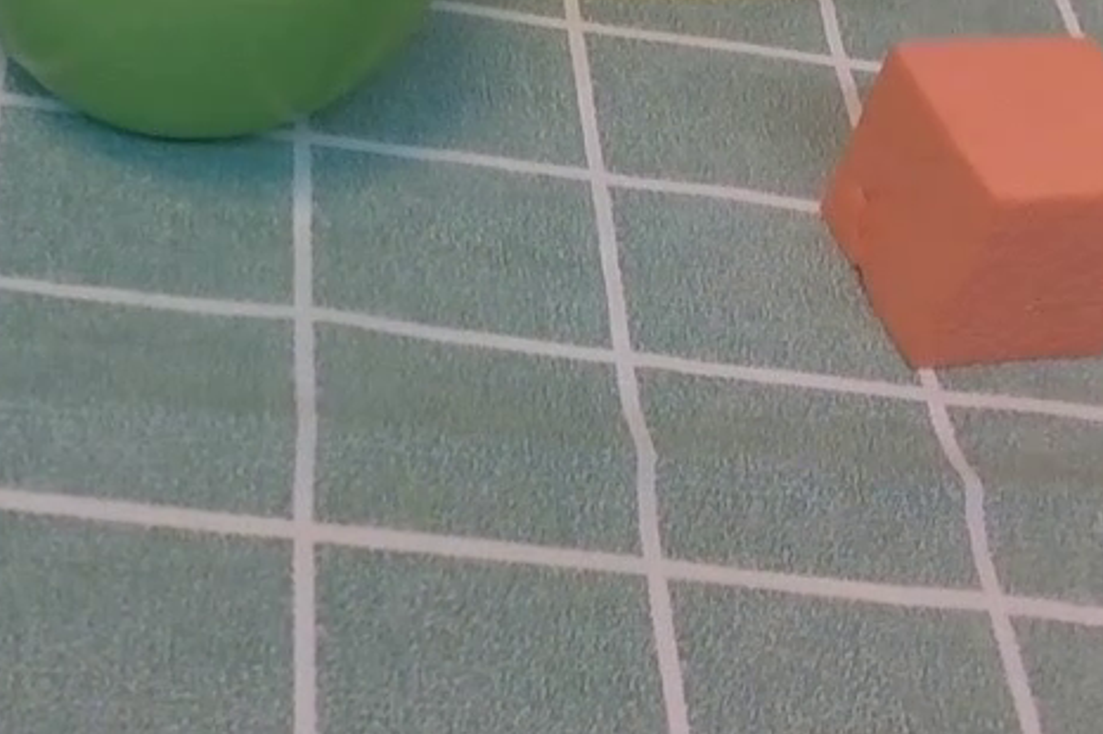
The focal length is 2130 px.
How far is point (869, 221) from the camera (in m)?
0.335
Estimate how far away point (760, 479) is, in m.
0.306
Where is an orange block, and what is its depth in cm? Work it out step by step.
Location: (1018, 190)
Edges: (1003, 39), (1024, 358)
Size in the image = sqrt((1024 - 1003)^2 + (358 - 39)^2) = 320 px
True size: about 4.9 cm
Depth = focal length * true size / size in the image = 2130 * 4.9 / 320 = 32.6 cm
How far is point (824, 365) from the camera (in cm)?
32.5
